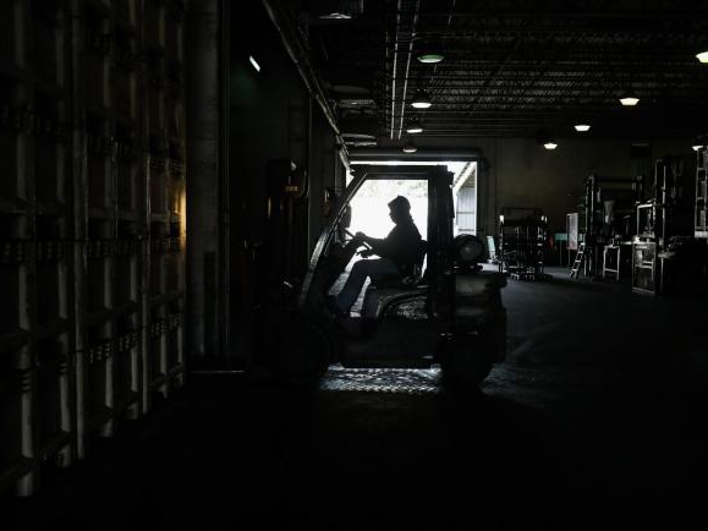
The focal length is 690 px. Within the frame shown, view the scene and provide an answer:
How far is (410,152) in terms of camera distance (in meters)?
29.6

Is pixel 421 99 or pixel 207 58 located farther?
pixel 421 99

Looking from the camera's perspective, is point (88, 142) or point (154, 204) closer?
point (88, 142)

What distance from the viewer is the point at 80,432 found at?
4374 millimetres

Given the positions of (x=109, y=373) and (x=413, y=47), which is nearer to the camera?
(x=109, y=373)

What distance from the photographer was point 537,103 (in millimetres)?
24374

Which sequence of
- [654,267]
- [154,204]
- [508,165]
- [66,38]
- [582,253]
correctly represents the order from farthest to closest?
[508,165] > [582,253] > [654,267] > [154,204] > [66,38]

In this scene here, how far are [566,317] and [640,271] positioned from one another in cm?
649

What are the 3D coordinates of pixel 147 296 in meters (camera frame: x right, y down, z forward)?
(-1.61, 0.24, 5.42)

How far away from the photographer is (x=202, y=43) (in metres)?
6.85

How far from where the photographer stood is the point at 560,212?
3033 centimetres

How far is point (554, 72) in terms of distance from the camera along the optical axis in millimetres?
20382

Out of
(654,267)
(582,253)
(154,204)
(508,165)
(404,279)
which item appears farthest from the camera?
(508,165)

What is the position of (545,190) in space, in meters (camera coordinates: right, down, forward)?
(8.43, -3.30, 30.30)

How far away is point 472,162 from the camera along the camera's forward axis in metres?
31.3

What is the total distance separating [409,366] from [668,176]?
13.2 meters

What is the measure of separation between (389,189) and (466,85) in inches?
1161

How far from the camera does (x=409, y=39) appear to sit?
46.2 ft

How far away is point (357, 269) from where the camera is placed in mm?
7110

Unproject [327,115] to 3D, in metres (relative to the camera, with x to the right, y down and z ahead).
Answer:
(-0.73, -4.08, 18.92)

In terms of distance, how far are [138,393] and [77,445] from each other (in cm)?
102

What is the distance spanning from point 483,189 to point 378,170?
79.9ft

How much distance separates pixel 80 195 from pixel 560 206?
28282mm
